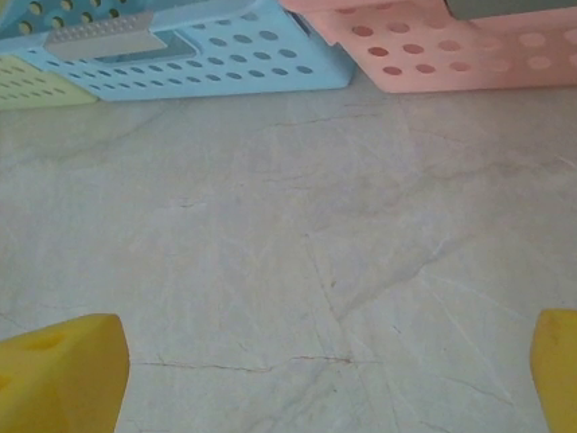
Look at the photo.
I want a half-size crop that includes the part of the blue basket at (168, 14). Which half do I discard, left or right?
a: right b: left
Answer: a: right
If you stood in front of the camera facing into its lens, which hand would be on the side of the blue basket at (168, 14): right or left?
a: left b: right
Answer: b: right
